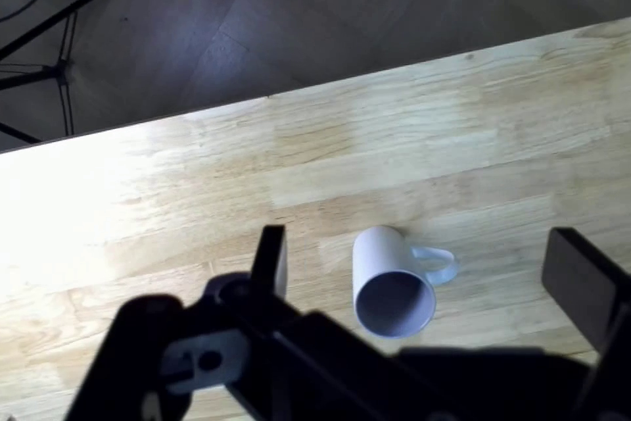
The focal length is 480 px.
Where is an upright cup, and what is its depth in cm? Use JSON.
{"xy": [384, 261], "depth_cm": 50.7}
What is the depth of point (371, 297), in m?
0.571
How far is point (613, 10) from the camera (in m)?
1.161
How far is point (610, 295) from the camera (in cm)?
12.5
